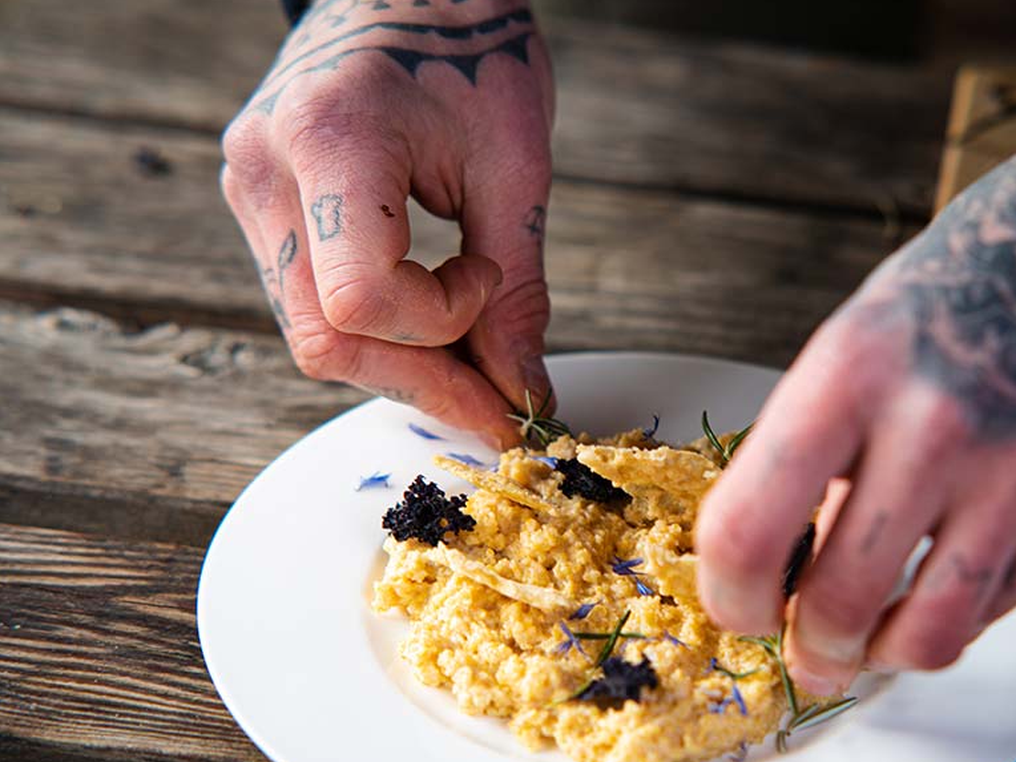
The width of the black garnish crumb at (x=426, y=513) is 29 millimeters.
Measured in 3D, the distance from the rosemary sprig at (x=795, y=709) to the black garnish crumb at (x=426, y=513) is 142 millimeters.
